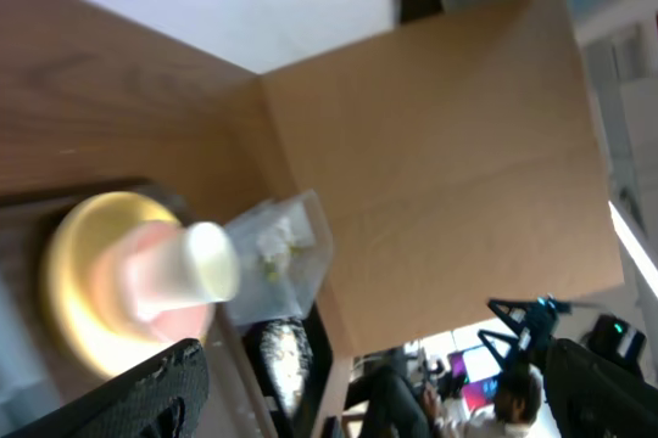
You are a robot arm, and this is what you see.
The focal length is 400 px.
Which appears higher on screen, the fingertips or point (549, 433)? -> The fingertips.
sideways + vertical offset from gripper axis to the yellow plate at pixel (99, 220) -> Left: 24.8 centimeters / down: 8.5 centimeters.
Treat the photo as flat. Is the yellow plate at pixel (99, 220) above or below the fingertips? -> Above.
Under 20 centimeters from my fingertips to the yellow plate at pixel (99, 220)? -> No.
